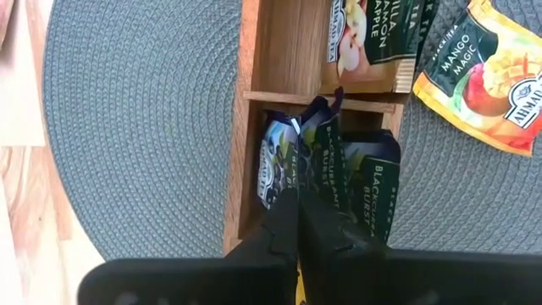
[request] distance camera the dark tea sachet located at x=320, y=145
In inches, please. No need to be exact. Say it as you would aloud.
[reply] Five inches.
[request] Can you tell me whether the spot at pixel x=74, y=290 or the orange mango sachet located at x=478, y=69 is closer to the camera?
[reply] The orange mango sachet located at x=478, y=69.
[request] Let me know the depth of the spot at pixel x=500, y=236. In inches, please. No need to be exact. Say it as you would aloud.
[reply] Seven inches.
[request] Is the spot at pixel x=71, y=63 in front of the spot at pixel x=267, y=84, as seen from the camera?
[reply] No.
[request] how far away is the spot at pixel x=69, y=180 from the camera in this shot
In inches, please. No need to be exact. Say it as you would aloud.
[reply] Eight inches.
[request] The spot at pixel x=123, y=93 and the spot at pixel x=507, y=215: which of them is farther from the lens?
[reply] The spot at pixel x=123, y=93.
